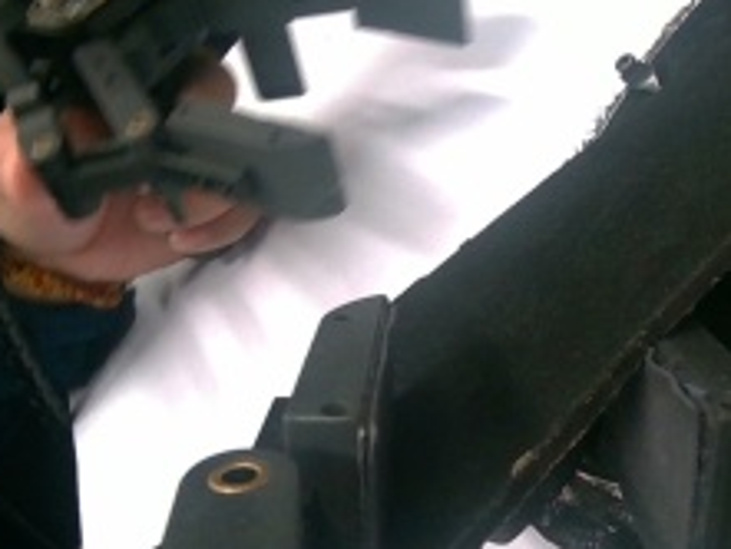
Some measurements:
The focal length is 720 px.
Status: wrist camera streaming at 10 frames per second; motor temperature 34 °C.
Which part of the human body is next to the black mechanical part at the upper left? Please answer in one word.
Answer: Hand
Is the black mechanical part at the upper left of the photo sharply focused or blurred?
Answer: Blurred
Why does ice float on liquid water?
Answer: Ice floats because it is less dense than liquid water.
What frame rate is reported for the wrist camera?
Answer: 10 frames per second
Of the point seen at 663,196 and pixel 57,153, which is a longer way from the camera?
Answer: pixel 57,153
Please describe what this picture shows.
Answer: The picture shows a person's hand at a black mechanical part, with other black parts in the foreground and a bright white surface behind them.
